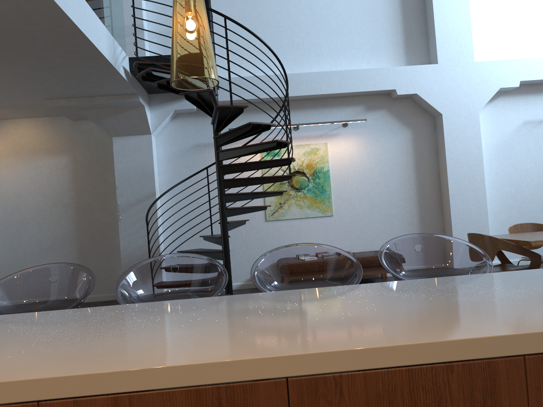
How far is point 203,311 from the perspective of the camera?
1690 mm

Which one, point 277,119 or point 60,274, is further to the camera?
point 277,119

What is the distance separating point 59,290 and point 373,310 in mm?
1674

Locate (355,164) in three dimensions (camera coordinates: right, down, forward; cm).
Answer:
(138, -63, 788)

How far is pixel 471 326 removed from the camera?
1227 mm

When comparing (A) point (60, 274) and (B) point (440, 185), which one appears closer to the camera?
(A) point (60, 274)

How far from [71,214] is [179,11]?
6896 mm

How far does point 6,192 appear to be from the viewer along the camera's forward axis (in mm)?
7593

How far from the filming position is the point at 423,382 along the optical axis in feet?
3.66

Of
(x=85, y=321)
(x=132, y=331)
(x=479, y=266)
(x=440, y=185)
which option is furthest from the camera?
(x=440, y=185)

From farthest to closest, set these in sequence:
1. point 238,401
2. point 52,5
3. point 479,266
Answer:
point 52,5, point 479,266, point 238,401

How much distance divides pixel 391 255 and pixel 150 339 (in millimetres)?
1487

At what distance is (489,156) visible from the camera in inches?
314

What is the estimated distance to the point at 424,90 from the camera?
7.65 m

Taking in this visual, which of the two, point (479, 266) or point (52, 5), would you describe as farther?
point (52, 5)

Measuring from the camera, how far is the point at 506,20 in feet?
26.4

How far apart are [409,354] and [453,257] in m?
1.51

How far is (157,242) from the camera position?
7392mm

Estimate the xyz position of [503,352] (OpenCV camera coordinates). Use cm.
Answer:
(54, 35, 113)

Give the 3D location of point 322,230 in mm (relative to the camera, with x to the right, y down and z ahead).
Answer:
(829, 436, 7823)

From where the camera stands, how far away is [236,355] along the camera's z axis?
1126 millimetres

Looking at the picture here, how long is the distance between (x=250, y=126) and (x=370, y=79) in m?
2.99

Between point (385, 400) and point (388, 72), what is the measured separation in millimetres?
7176
